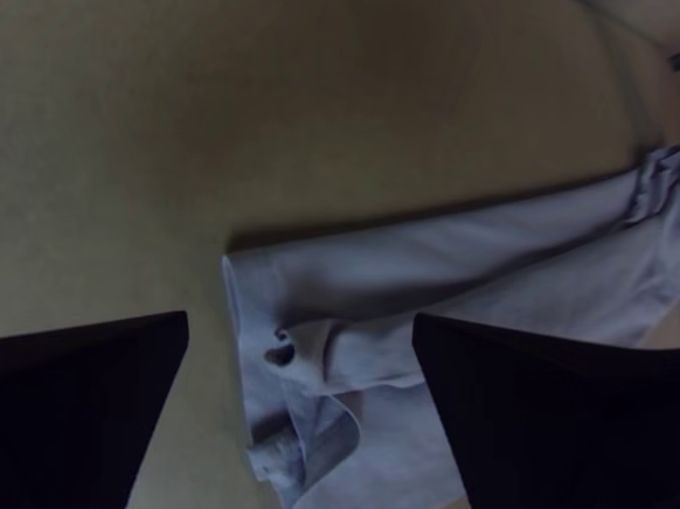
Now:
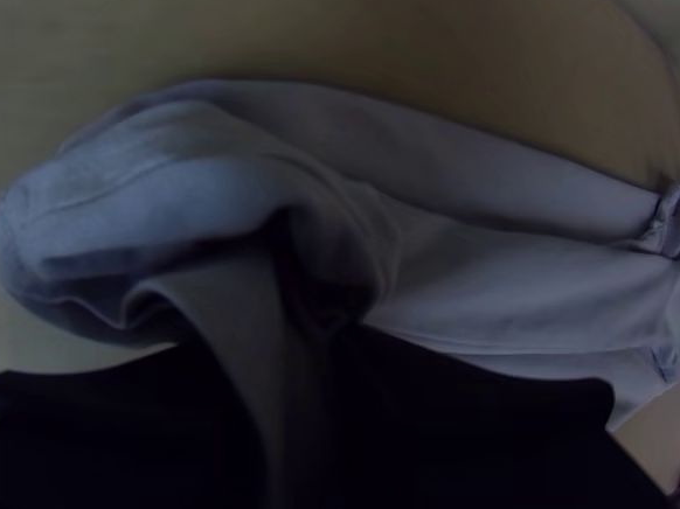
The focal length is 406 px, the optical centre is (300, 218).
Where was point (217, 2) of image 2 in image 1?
[144, 154]
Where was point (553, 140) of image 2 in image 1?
[470, 171]
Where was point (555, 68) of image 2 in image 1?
[469, 92]
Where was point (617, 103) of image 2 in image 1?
[543, 96]
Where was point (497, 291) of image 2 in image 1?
hidden
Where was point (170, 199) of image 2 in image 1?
hidden
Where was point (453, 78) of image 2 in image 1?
[362, 153]
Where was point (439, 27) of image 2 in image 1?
[343, 103]
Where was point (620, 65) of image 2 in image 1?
[545, 52]
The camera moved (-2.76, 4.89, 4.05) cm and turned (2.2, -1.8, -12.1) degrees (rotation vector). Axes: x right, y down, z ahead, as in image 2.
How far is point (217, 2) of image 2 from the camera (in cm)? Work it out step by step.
Same point in image 1: (144, 154)
Lens distortion: too large to triangulate
Depth ≈ 14.3 cm
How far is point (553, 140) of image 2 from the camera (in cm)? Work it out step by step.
Same point in image 1: (470, 171)
Lens distortion: too large to triangulate
Depth ≈ 20.1 cm
